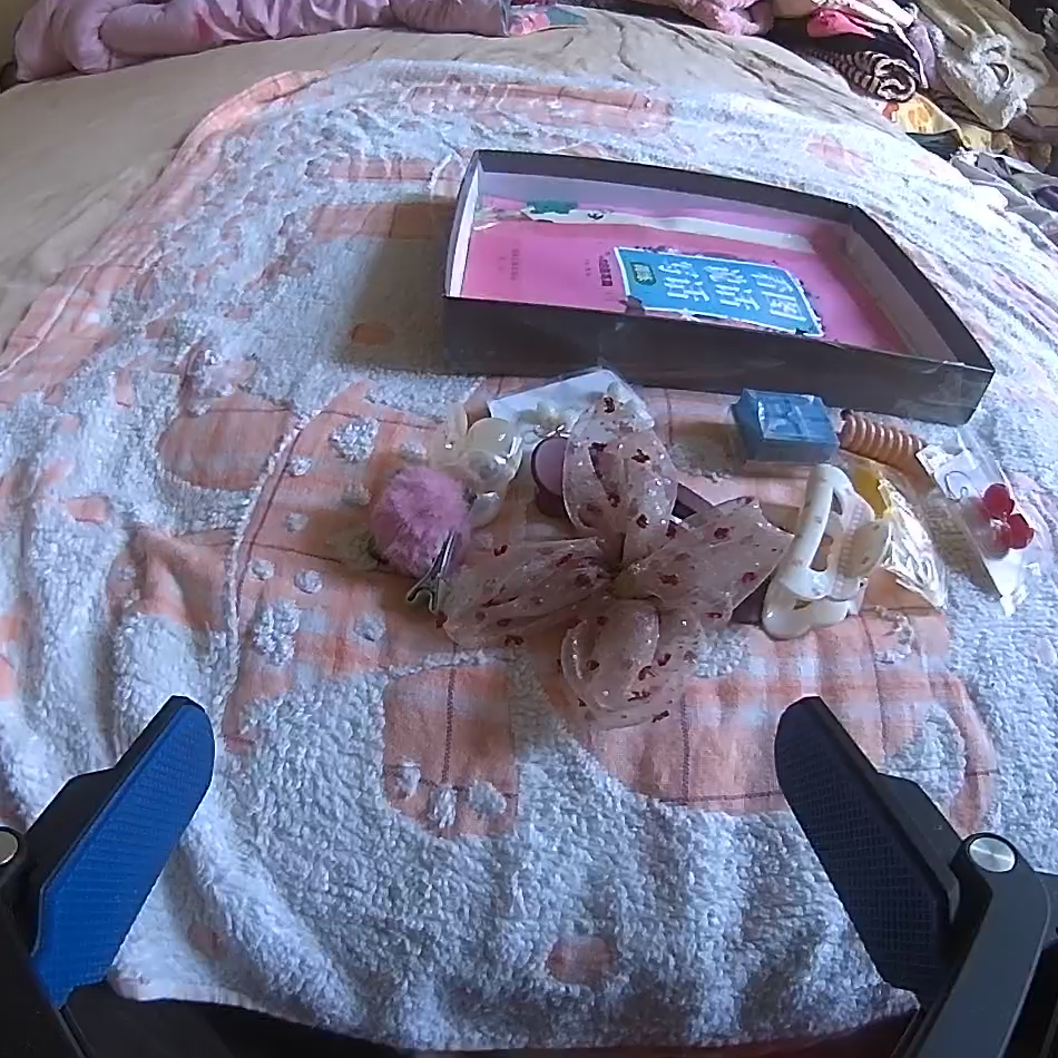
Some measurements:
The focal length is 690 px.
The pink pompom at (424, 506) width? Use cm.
3.7

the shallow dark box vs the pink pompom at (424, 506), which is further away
shallow dark box

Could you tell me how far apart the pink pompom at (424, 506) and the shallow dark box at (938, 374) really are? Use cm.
27.3

